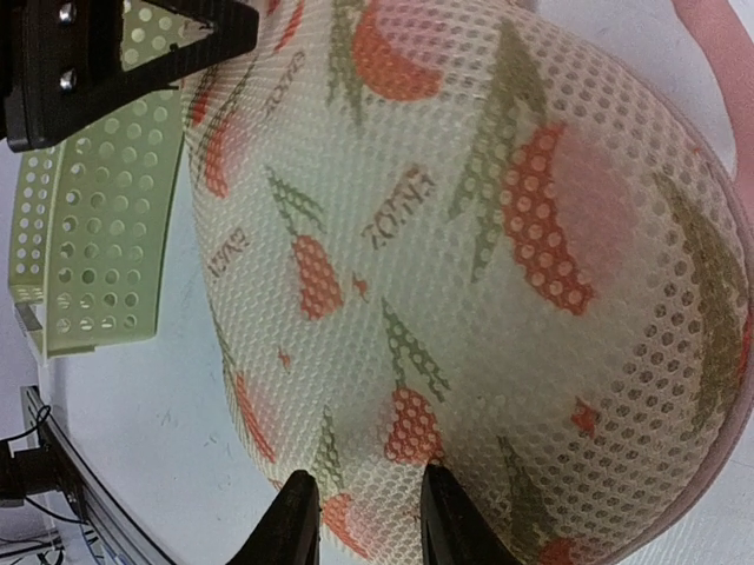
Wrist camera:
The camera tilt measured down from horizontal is 58 degrees.
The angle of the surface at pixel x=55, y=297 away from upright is 4 degrees.
